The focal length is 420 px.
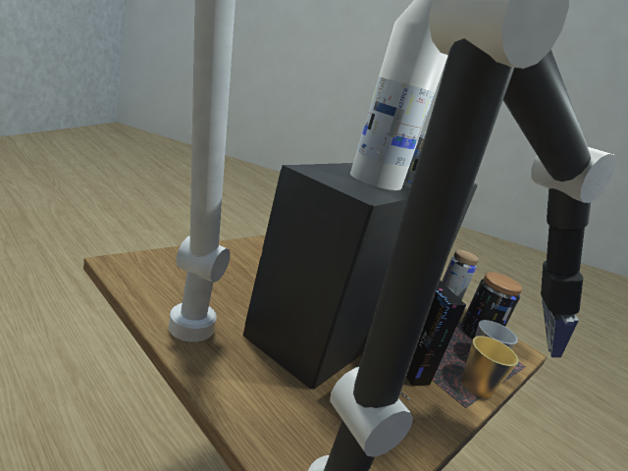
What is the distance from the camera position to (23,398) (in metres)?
1.275

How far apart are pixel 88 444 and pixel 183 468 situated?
0.903 feet

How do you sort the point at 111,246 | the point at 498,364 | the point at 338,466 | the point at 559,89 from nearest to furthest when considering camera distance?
the point at 559,89, the point at 338,466, the point at 498,364, the point at 111,246

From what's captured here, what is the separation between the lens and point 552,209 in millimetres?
533

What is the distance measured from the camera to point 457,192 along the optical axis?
0.325 metres

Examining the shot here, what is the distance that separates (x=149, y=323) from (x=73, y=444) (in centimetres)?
75.4

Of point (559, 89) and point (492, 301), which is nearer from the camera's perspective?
point (559, 89)

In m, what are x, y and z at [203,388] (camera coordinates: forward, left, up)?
(0.617, 0.161, -0.223)

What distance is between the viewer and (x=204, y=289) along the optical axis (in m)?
0.679

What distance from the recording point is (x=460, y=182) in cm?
32.2

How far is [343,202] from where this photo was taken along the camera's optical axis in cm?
57.7

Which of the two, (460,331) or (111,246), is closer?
(460,331)

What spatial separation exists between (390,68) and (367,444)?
49.3 cm

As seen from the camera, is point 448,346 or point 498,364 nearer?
point 498,364

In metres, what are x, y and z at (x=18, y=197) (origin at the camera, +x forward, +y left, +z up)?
(2.449, 1.714, 0.219)

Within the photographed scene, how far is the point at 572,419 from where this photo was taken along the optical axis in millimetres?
1868

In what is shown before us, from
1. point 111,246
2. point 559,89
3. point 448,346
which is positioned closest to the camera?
point 559,89

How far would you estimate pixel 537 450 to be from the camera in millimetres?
1631

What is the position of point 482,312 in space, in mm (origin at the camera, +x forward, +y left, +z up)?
(918, -365, -167)

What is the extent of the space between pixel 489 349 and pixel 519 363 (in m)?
0.162

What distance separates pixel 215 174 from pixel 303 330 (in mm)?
272

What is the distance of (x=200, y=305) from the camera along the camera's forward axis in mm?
689

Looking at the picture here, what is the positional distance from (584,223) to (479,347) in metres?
0.353
